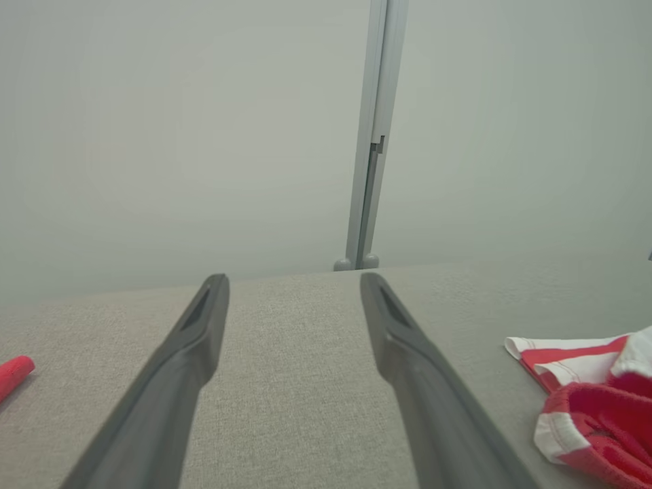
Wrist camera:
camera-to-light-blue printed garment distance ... light-blue printed garment not found
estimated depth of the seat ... not in frame
grey post position in the image ... x=371, y=135
